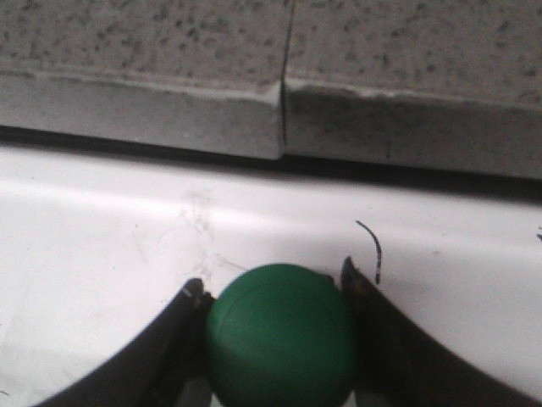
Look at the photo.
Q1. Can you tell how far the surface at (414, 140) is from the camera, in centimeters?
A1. 11.2 cm

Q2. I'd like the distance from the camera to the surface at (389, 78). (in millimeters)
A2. 93 mm

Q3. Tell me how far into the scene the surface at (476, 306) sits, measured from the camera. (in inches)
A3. 6.6 in

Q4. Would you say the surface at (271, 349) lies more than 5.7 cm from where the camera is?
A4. Yes

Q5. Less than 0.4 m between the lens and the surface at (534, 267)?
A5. Yes

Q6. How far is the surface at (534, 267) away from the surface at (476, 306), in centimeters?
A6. 3.0 cm

